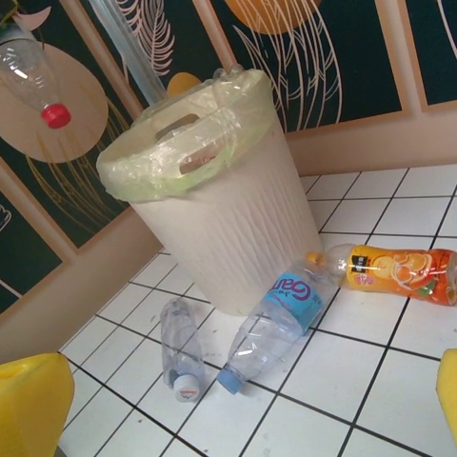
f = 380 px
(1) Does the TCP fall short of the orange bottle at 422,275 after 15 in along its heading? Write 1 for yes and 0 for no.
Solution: 0
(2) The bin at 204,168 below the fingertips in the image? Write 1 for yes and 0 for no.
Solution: 0.
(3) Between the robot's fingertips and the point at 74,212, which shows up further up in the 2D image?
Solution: The point at 74,212 is further up in the 2D image.
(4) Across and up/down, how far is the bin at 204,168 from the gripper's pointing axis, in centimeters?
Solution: You'd move 5.1 cm left and 5.5 cm down.
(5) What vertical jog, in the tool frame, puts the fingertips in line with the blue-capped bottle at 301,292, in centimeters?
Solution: Move 21.0 cm down.
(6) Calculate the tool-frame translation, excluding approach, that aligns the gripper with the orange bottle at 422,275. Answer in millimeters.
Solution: Go 199 mm right and 162 mm down.
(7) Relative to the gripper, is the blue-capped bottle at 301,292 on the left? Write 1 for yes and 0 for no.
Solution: 0
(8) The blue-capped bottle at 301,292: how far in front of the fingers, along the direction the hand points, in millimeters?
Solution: 327 mm.
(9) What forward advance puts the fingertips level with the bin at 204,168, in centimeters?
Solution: It's 35.0 cm.
